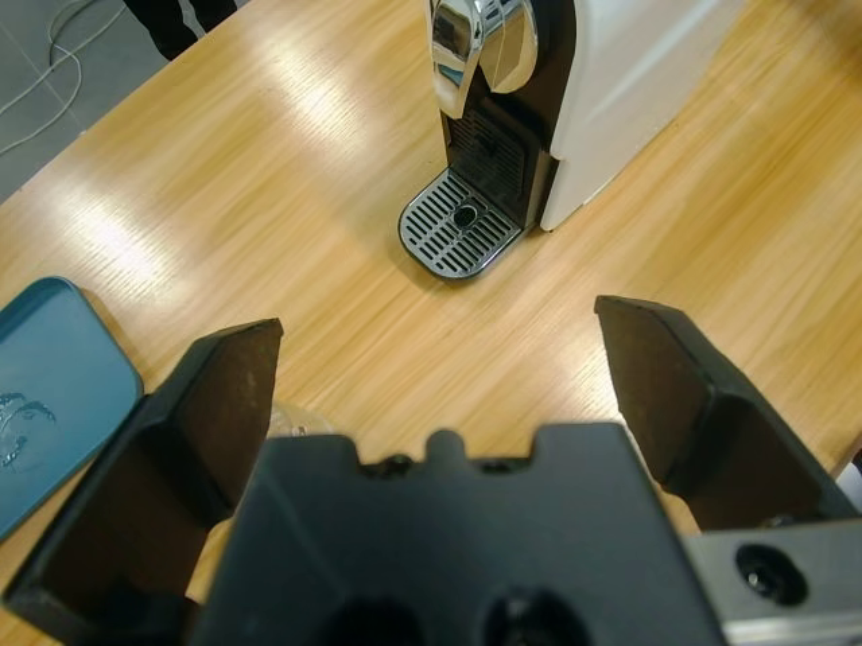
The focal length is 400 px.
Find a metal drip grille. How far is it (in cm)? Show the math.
Location: (453, 232)
Edge pixels: (416, 197), (489, 261)
Size in pixels = sqrt((489 - 416)^2 + (261 - 197)^2) = 97 px
True size ≈ 8.1 cm
Distance = focal length * true size / size in pixels = 400 * 8.1 / 97 = 33.4 cm
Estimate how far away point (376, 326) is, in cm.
33.2
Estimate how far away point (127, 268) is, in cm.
35.9
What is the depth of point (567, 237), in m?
0.337
